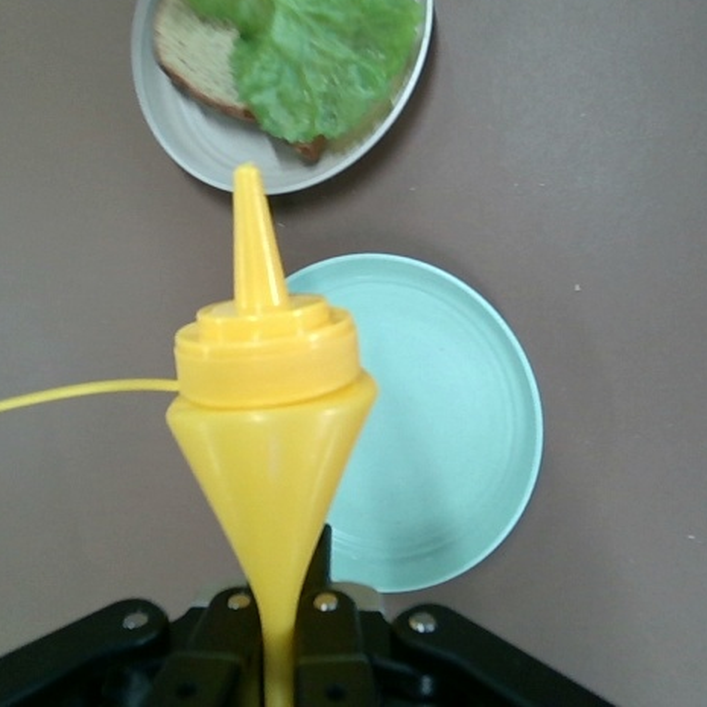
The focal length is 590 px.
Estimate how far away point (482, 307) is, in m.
0.321
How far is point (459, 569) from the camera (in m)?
0.329
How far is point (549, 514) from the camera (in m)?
0.337
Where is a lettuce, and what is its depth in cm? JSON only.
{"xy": [324, 44], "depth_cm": 33.2}
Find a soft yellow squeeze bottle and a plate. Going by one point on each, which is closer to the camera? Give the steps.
Soft yellow squeeze bottle: at (266, 417), depth ≈ 11.2 cm
Plate: at (443, 470), depth ≈ 34.9 cm
Depths: 11.2 < 34.9
Answer: soft yellow squeeze bottle
